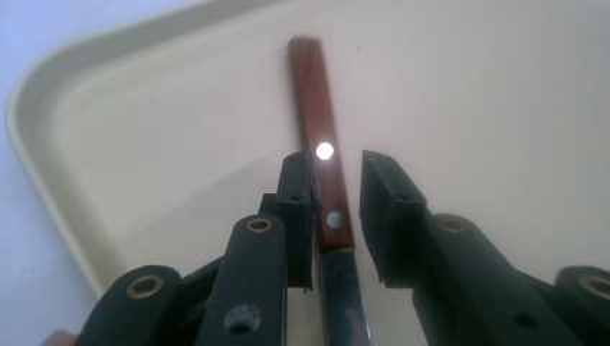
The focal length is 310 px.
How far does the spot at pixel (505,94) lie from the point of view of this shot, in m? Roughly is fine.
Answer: 0.17 metres
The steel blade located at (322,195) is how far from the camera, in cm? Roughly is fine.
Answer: 10 centimetres
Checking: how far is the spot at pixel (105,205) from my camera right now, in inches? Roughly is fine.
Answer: 4 inches
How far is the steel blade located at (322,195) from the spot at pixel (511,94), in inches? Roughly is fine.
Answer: 6 inches
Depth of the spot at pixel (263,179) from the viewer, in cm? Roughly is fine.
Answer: 12 centimetres
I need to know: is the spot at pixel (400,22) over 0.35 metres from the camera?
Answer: no
